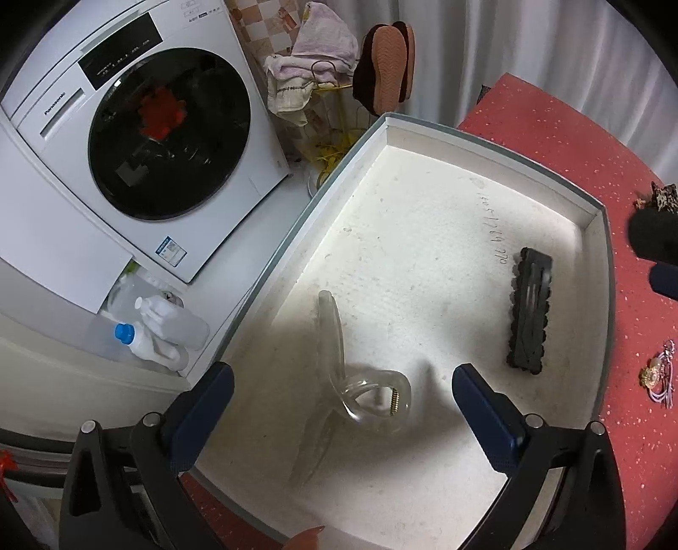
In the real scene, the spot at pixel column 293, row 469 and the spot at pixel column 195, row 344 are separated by 0.766m, point to point.
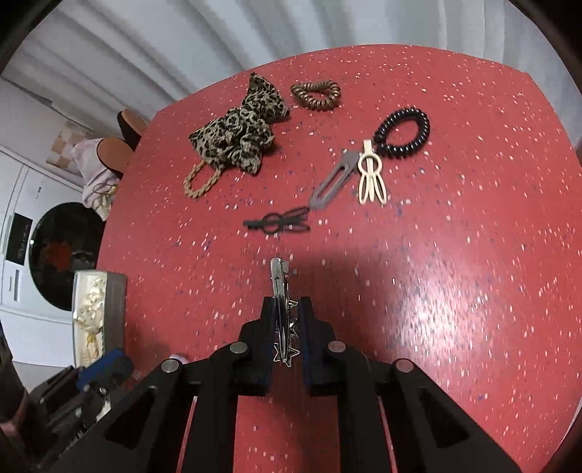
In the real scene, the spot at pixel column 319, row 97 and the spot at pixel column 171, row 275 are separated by 0.252m, point to point.
